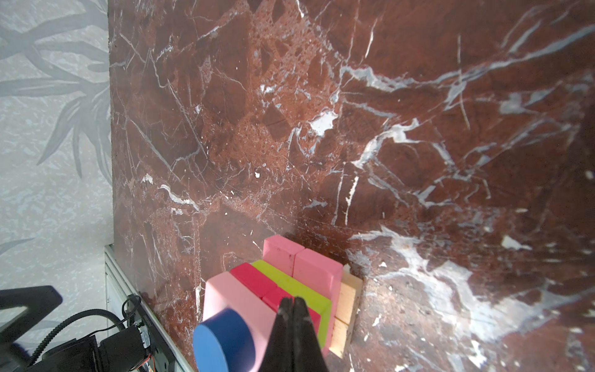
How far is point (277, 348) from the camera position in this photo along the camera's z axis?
0.065 m

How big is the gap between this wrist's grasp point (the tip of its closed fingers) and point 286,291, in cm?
3.1

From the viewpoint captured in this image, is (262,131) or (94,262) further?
(94,262)

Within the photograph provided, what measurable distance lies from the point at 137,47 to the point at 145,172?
19.7 centimetres

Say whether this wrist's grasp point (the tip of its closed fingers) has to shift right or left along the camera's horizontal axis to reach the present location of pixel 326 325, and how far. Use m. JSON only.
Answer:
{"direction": "right", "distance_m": 0.023}

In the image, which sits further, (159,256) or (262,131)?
(159,256)

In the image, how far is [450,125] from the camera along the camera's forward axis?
0.359 ft

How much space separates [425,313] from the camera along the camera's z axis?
122 mm

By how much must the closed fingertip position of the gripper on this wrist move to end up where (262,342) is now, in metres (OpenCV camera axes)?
(-0.012, 0.016, 0.002)

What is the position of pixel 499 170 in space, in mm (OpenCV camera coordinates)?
(100, -8, 100)

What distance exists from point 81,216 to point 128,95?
355 millimetres

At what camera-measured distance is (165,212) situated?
1.071ft

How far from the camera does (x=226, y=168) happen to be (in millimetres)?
228

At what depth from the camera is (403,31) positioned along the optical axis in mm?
119

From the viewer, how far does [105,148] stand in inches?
21.28

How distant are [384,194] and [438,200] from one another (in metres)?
0.028

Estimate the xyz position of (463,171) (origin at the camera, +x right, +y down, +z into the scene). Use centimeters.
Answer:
(8.9, -0.8, 10.8)

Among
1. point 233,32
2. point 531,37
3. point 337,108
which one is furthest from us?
point 233,32

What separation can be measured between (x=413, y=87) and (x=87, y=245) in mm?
773

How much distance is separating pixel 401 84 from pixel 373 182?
5.6 cm

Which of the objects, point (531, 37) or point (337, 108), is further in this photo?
point (337, 108)

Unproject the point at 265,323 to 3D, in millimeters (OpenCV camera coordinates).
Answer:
(-12, 62, 102)

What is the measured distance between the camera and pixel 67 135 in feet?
1.597

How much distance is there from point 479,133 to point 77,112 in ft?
2.368

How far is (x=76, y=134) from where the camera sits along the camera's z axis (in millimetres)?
496

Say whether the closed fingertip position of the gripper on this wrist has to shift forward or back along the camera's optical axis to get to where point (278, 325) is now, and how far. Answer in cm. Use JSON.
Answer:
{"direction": "back", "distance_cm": 1.9}

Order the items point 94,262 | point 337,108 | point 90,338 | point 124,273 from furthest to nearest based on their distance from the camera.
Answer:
point 94,262 > point 124,273 > point 90,338 > point 337,108
